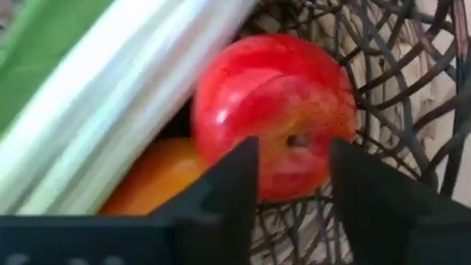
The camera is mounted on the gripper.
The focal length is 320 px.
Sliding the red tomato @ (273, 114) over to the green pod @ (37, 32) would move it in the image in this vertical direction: up.
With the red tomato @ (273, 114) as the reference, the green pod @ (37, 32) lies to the left in the picture.
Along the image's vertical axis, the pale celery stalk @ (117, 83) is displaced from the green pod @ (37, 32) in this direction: down.
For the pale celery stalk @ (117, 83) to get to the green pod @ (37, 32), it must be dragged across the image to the left.
